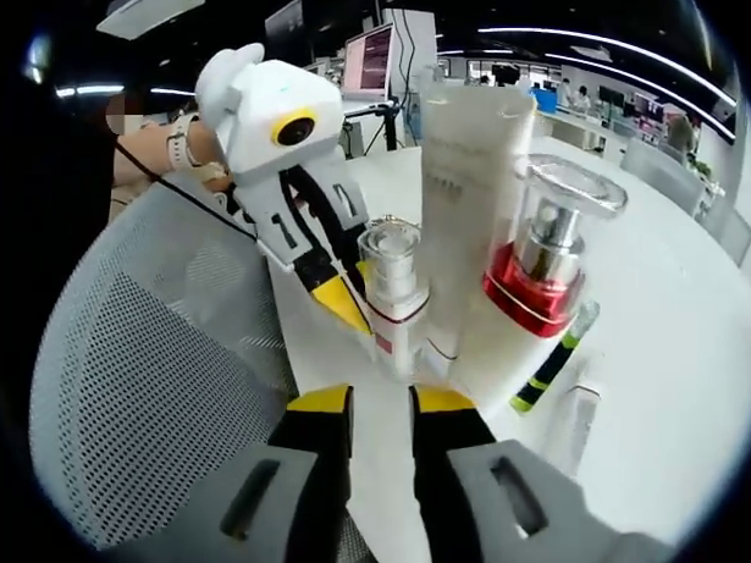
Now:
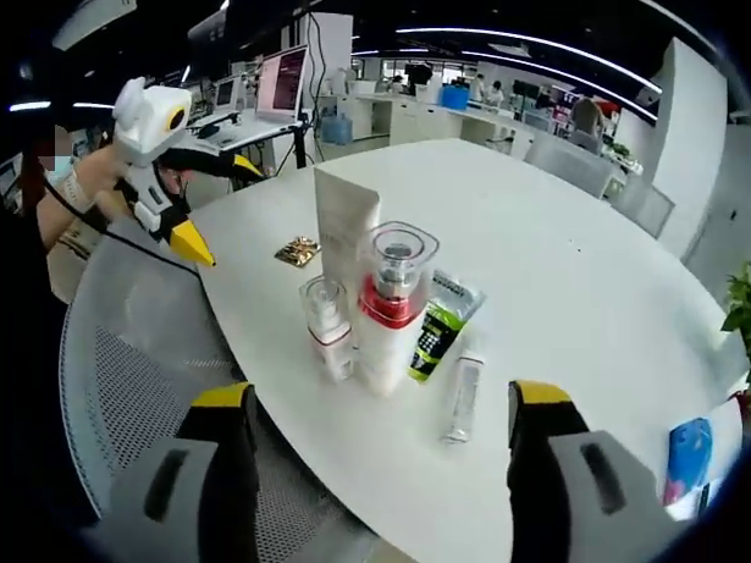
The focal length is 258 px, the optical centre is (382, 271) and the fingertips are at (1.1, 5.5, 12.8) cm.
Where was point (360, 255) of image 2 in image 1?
[494, 205]
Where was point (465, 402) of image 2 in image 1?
[576, 447]
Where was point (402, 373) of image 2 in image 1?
[511, 395]
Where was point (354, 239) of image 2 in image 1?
[486, 180]
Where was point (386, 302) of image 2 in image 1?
[534, 284]
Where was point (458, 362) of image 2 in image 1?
[572, 391]
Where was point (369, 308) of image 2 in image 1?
[499, 290]
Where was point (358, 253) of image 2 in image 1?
[491, 201]
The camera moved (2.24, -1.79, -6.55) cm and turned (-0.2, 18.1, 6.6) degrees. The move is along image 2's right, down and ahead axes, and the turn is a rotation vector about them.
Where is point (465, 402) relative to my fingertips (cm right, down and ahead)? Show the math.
Same point in image 1: (576, 447)
Lens distortion: too large to triangulate
Estimated depth ≈ 19.6 cm
Right of the camera ≈ 7.2 cm
Down from the camera ≈ 11.4 cm
Offset = (right, down, depth) - fingertips = (7.2, 11.4, 19.6) - (1.1, 5.5, 12.8) = (6.1, 5.9, 6.8) cm
Would the fingertips close on that exact spot? no
